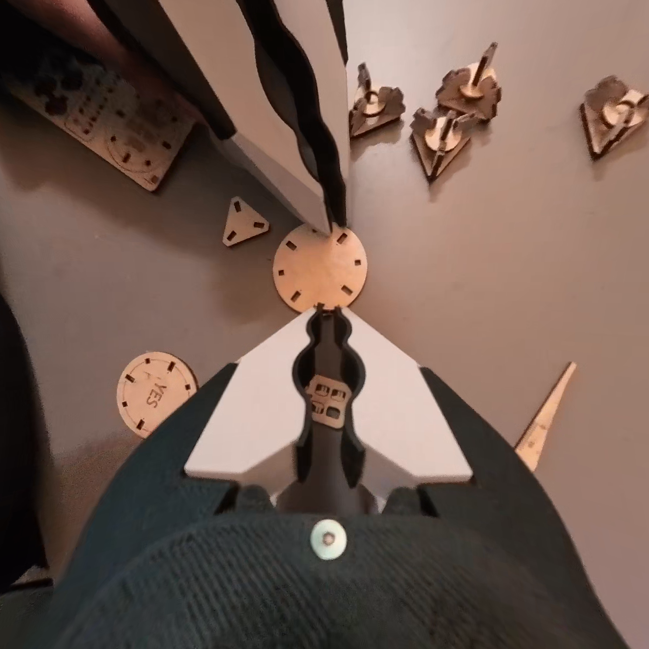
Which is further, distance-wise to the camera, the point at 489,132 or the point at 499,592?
the point at 489,132

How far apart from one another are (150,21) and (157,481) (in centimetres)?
12.9

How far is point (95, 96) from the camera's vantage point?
0.20 m

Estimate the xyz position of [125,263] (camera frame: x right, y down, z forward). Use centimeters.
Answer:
(-12.5, -3.7, 19.1)

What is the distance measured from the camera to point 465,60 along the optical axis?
16.2 cm

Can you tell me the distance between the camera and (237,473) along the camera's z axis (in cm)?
6.3

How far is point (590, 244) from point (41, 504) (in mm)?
354

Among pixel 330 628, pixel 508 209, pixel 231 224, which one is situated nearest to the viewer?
pixel 330 628

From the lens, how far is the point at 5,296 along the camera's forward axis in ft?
0.67

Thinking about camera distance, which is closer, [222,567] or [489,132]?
[222,567]

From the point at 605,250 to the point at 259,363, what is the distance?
173 mm

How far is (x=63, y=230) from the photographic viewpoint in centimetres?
20.0

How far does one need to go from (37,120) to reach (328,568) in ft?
1.01

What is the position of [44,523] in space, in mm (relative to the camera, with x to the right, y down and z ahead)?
(-180, 129, 190)

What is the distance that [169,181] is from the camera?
0.620 ft

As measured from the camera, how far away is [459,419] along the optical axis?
0.07 meters

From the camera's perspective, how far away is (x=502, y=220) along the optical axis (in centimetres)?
15.4

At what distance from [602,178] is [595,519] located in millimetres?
166

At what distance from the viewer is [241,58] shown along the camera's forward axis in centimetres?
10.9

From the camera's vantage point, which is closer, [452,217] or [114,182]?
[452,217]

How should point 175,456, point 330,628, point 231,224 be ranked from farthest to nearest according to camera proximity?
1. point 231,224
2. point 175,456
3. point 330,628

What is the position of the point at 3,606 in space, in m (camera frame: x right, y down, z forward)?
(-0.297, 0.262, 0.271)

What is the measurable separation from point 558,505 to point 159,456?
7.09 inches
